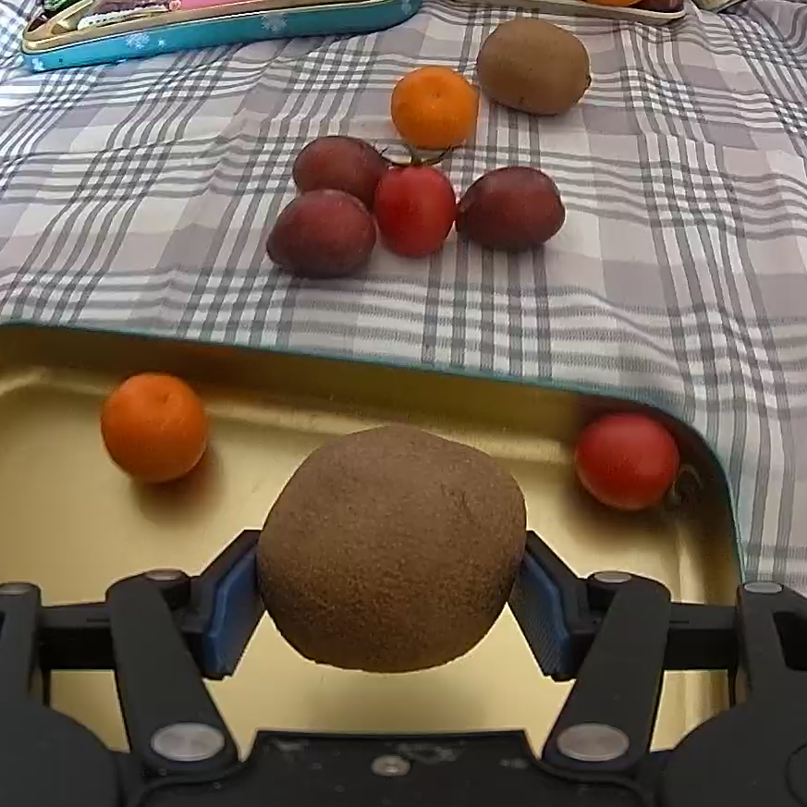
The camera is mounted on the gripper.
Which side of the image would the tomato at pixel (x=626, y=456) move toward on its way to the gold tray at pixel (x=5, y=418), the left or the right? Left.
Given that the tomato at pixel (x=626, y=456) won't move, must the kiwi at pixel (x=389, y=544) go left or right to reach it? Right.
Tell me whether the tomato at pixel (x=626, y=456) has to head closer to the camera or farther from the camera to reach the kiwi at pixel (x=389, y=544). Closer.
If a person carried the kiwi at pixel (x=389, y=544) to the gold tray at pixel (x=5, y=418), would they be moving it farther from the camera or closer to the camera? Farther.
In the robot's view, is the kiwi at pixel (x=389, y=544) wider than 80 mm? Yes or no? No.
